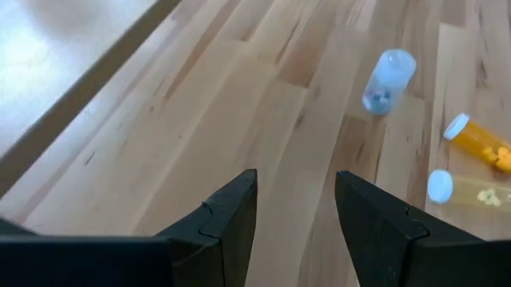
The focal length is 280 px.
- Which side edge of the image is the white cap at x=441, y=182 not close to, right or left?
- left
- Would a line sliding down from the top of the photo reach the white cap at x=441, y=182 before the yellow bottle at x=467, y=135?
- no
